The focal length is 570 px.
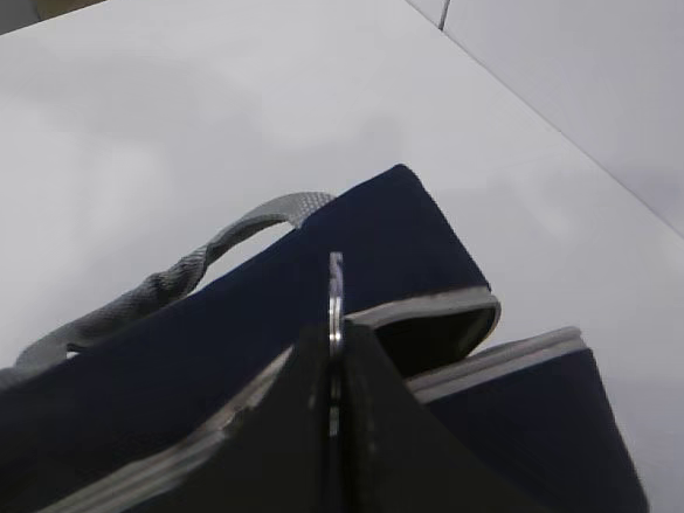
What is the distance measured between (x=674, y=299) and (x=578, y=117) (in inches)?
6.66

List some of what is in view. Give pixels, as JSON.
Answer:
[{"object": "zipper shows", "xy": [442, 334]}]

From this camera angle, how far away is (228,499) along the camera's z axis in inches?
2.52

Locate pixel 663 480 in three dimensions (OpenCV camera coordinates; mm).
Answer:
(201, 140, 366)

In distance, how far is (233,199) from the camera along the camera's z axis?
46.5cm

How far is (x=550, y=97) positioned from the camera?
51.1cm

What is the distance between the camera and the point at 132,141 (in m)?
0.482

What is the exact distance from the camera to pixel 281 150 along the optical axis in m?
0.499

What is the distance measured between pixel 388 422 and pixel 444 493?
18 mm

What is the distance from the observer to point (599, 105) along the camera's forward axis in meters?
0.471

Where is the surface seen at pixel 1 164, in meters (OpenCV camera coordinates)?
(-0.271, -0.074, 0.458)

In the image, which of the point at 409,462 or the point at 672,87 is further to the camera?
the point at 672,87

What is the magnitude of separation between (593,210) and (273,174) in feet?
0.881

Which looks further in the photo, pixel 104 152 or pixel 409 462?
pixel 104 152

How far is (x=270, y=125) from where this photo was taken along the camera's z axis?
0.513 m

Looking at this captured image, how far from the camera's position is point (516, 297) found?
434 millimetres

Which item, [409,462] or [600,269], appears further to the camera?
[600,269]

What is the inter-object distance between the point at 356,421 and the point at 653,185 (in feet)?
1.516
